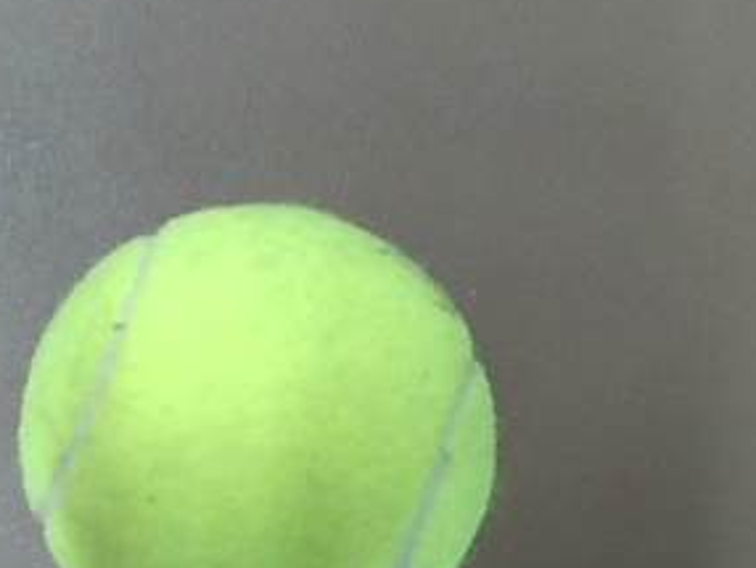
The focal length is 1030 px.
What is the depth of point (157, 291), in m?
0.129
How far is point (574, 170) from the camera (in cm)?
17.4
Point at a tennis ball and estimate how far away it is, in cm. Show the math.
Position in the image: (260, 431)
Edges: (49, 543), (468, 334)
Span in the image = √((468 - 49)² + (543 - 334)²) = 468 px
Real span ≈ 6.2 cm
Depth = focal length × real span / span in the image = 1030 × 6.2 / 468 = 13.6 cm
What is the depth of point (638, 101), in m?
0.174
